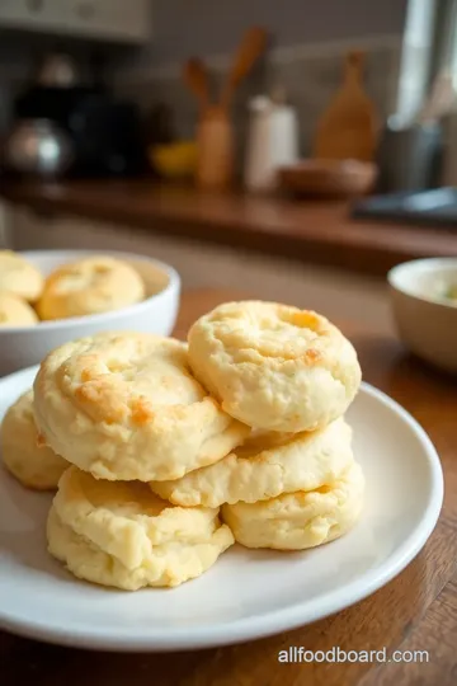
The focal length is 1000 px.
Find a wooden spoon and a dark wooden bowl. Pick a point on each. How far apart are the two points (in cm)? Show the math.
Wooden spoon: pixel (244, 61), depth ~ 217.0 cm
Dark wooden bowl: pixel (328, 178), depth ~ 189.7 cm
Difference in the image plane ~ 33.5 cm
Depth difference = 217.0 - 189.7 = 27.3 cm
Straight-line distance = sqrt(difference in the image plane**2 + depth difference**2) = sqrt(33.5**2 + 27.3**2) = 43.2 cm
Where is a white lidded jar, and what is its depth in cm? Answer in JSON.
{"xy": [269, 142], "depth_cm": 208.0}
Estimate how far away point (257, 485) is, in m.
1.013
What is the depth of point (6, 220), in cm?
230.5
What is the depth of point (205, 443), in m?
1.009
